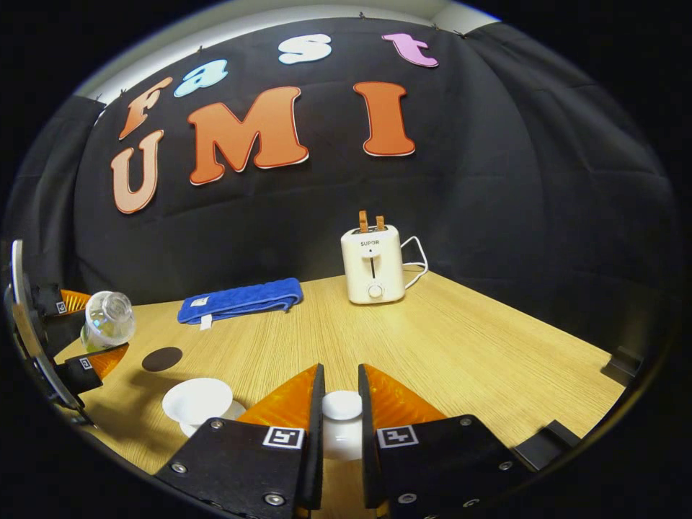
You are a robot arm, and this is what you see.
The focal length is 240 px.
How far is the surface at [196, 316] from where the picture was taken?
52.3 centimetres.
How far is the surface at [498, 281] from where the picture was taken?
68.0 centimetres.
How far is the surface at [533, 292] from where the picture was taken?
58.5 centimetres.
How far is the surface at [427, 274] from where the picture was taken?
69.6 centimetres.
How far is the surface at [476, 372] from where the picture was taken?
22.2 centimetres.
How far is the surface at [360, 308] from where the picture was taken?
52.3 centimetres.
